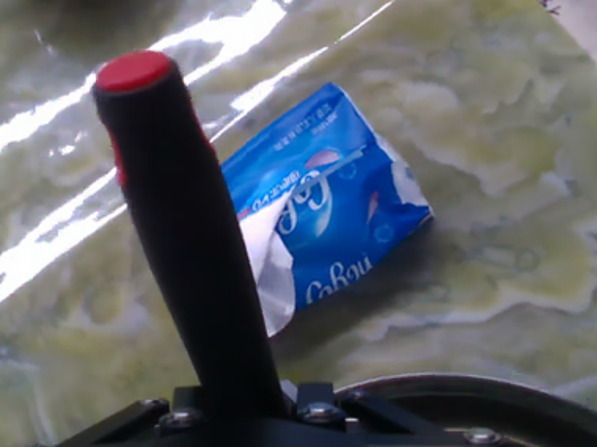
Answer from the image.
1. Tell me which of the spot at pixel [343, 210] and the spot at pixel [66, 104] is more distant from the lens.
spot at pixel [66, 104]
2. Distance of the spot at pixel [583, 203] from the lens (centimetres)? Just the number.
40.9
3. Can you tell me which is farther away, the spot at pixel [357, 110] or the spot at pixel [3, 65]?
spot at pixel [3, 65]
